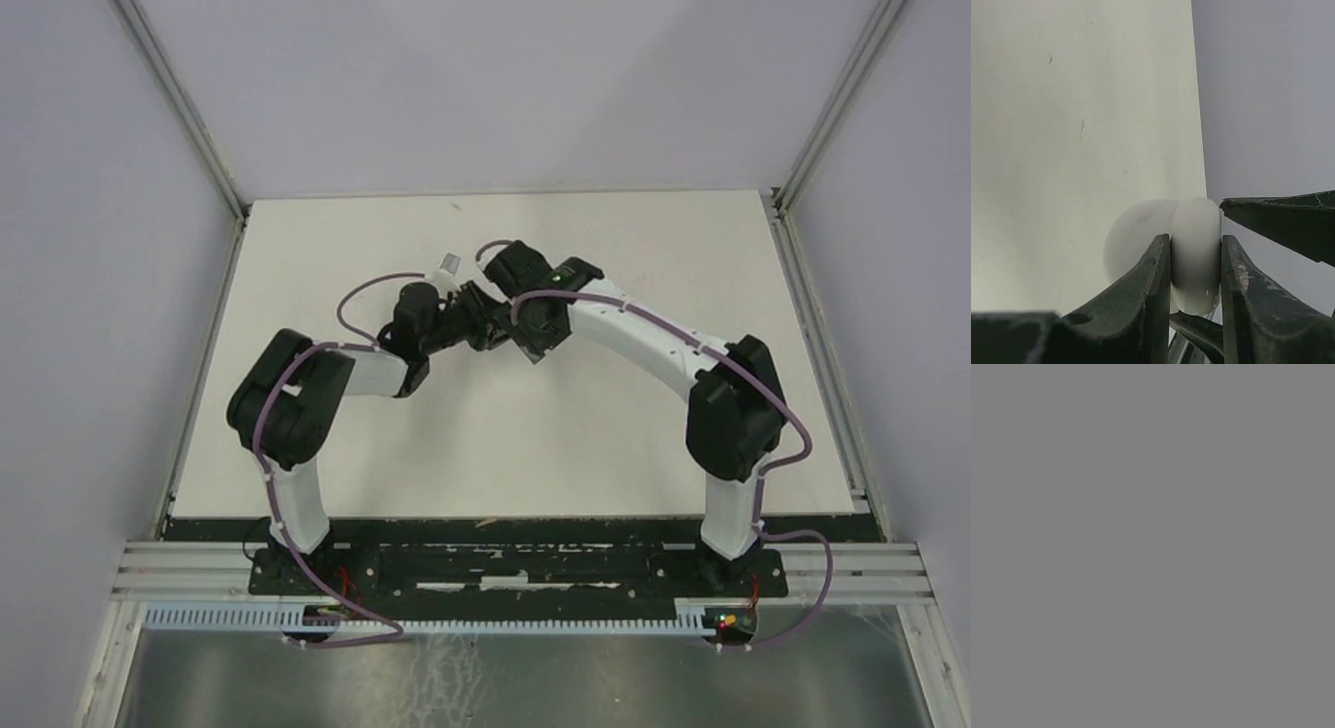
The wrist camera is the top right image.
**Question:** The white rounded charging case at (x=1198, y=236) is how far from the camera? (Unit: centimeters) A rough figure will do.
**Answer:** 14 centimeters

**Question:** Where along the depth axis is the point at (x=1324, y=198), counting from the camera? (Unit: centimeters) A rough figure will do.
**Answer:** 16 centimeters

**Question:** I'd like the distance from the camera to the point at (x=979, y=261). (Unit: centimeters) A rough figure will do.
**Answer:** 22 centimeters

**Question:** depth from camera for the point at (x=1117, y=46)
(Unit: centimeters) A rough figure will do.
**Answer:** 37 centimeters

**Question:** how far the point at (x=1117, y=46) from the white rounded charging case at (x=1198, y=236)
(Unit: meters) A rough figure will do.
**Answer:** 0.28 meters

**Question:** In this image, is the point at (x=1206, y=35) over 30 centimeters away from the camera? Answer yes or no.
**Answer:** yes

